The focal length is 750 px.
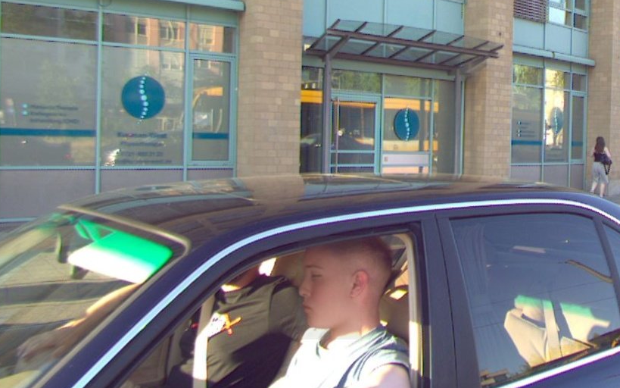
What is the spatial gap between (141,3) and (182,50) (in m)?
0.96

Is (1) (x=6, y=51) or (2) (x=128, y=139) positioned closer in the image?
(1) (x=6, y=51)

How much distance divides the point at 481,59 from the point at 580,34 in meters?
5.13

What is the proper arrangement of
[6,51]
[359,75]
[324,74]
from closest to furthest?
1. [6,51]
2. [359,75]
3. [324,74]

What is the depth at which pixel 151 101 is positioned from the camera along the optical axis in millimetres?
13206

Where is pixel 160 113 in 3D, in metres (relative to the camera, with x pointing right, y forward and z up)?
(-2.42, 13.32, 1.32)

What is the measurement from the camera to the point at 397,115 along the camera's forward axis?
15671 mm

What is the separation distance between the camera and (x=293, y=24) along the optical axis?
1340cm

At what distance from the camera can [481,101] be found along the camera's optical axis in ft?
53.0

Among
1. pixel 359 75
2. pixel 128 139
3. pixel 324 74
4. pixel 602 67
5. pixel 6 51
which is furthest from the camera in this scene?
pixel 602 67

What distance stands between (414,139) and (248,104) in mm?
4111

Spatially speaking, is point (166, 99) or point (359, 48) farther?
point (359, 48)

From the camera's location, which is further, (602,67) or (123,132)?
(602,67)

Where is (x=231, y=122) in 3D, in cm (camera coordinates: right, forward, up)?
(-133, 1388, 123)

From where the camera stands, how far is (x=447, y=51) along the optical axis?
1607 centimetres

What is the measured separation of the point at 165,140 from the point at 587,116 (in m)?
12.0

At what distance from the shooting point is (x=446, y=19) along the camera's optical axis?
53.2 feet

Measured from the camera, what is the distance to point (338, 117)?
55.6 ft

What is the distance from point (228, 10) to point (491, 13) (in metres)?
5.84

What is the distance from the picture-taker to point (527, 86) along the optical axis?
1793 cm

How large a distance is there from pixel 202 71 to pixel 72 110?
214 centimetres

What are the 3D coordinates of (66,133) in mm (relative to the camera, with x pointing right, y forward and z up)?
(-3690, 12729, 929)

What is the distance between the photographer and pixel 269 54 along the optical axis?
1325cm
